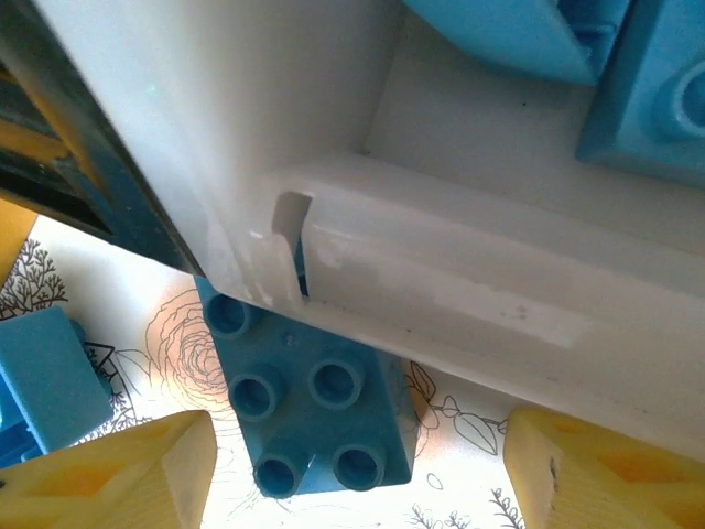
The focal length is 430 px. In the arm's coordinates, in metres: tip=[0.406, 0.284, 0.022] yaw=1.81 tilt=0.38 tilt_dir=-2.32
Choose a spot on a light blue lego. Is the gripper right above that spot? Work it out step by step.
Light blue lego: pixel (322, 401)
Going straight down, the gripper lands at: (361, 428)
Gap right in the picture: about -0.003 m
Gap up in the picture: about 0.014 m
Picture right, in the arm's axes = (cos(yaw), sin(yaw)) = (cos(1.81), sin(1.81)) = (-0.237, 0.972)
Picture up, in the arm's axes = (-sin(yaw), cos(yaw)) = (-0.972, -0.237)
Move = gap right * picture right + gap up * picture up = -0.003 * (-0.237, 0.972) + 0.014 * (-0.972, -0.237) = (-0.013, -0.006) m
Target = tip + move = (0.406, 0.284) + (-0.013, -0.006) = (0.393, 0.278) m
Length of the move = sqrt((-0.013)^2 + (-0.006)^2) = 0.014 m
Lined up (within 0.02 m)? 0.014 < 0.02, so yes
